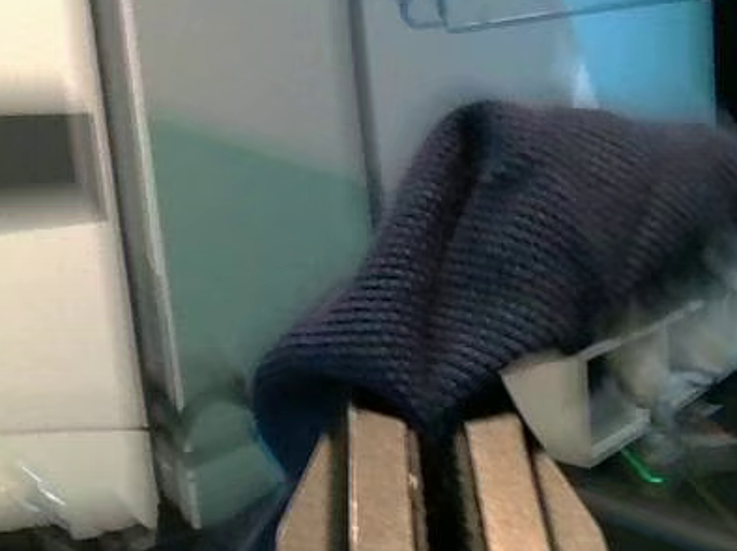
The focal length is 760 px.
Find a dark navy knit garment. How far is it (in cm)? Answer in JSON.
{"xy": [532, 217], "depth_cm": 9.0}
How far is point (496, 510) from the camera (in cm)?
7.2
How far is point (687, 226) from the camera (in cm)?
10.2
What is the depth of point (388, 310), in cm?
8.5
